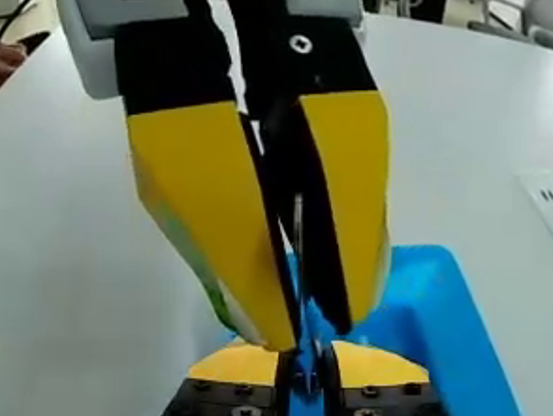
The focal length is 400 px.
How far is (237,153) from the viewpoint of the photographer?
7.0 centimetres

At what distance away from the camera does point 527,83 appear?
1.714 ft

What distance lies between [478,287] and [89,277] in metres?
0.262

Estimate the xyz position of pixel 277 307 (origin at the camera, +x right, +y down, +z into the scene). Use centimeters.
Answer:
(0.0, 1.8, 6.8)

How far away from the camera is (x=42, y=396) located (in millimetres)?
175

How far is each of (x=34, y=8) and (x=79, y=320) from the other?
3.496 m

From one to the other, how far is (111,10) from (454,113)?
0.428m

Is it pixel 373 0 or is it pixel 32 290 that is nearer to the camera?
pixel 32 290

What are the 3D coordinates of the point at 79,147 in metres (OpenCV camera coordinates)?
(-0.176, -0.049, 0.320)

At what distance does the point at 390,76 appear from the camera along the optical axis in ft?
1.533

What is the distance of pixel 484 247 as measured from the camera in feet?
0.915

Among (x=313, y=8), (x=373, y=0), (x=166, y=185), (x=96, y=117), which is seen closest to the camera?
(x=166, y=185)

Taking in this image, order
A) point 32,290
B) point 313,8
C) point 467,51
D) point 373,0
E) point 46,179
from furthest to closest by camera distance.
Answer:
point 373,0 > point 467,51 > point 46,179 > point 32,290 > point 313,8

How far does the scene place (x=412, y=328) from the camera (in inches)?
8.85

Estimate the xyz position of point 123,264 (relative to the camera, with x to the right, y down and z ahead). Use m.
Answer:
(-0.100, 0.038, 0.245)

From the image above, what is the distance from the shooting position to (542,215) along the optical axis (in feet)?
1.008

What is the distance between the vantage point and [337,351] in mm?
110

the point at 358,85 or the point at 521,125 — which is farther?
the point at 521,125

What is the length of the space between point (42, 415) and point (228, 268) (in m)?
0.188

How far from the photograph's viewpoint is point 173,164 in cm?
6.8

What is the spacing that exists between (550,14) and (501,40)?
5.725 ft

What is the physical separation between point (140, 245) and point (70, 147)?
0.134 metres

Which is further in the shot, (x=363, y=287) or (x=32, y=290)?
(x=32, y=290)
